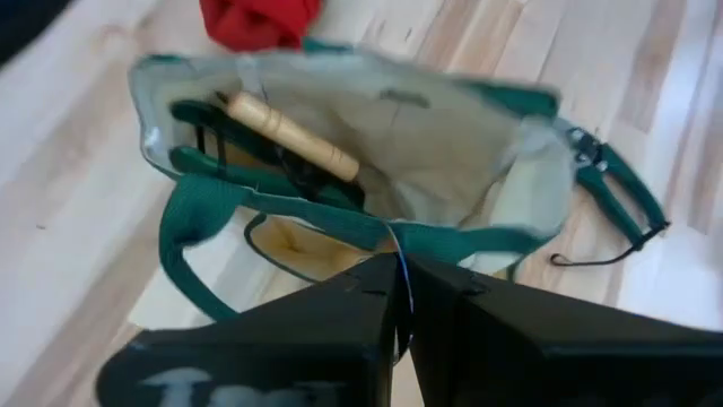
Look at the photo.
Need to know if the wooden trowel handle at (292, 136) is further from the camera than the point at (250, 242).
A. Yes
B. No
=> B
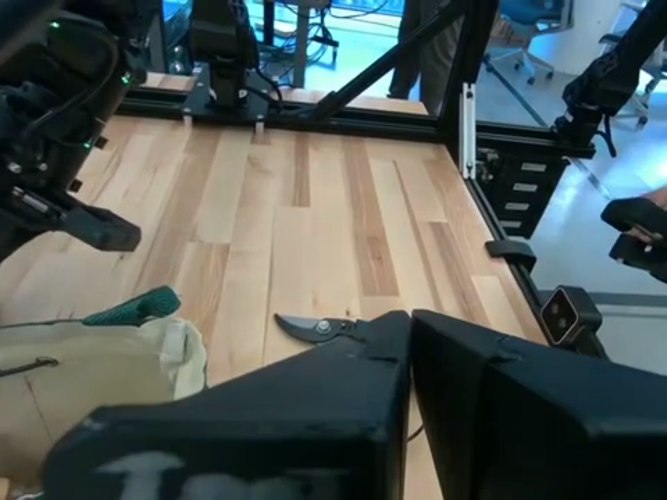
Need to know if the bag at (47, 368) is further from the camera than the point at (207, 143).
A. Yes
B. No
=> B
